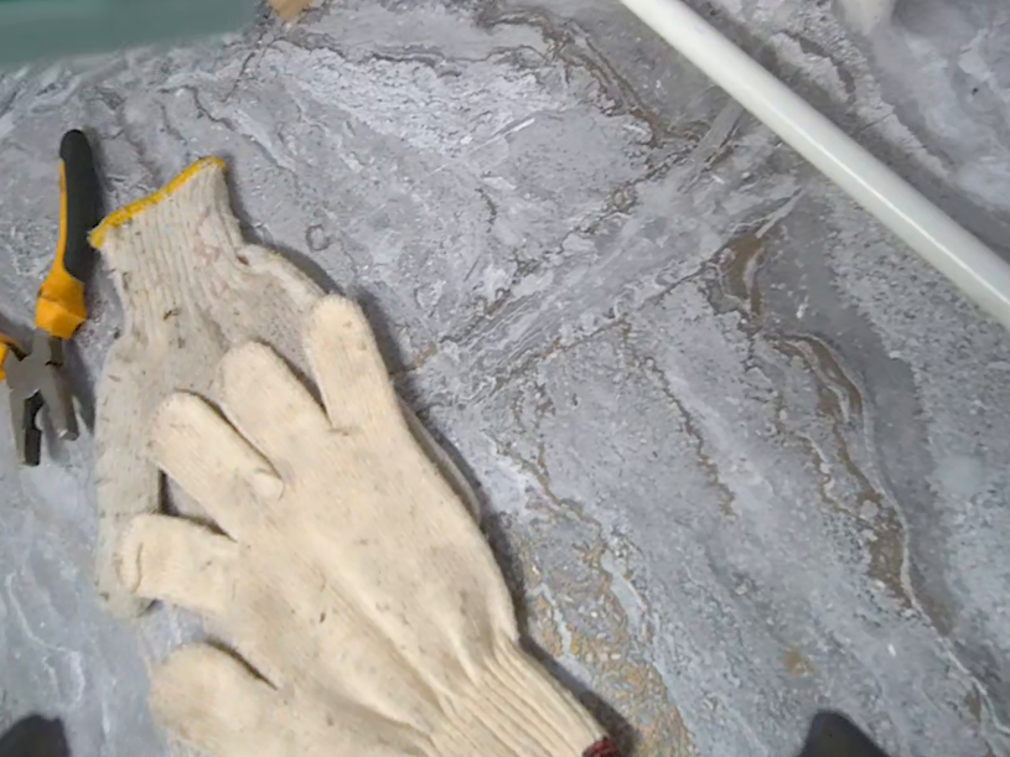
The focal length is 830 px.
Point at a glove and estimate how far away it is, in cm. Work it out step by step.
Pixel: (368, 693)
Edges: (185, 741), (494, 560)
Apparent size = √((494 − 185)² + (741 − 560)²) = 358 px
True size ≈ 13.6 cm
Depth = focal length × true size / apparent size = 830 × 13.6 / 358 = 31.5 cm
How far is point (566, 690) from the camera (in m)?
0.28
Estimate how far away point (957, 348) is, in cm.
26.9
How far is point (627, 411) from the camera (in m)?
0.30
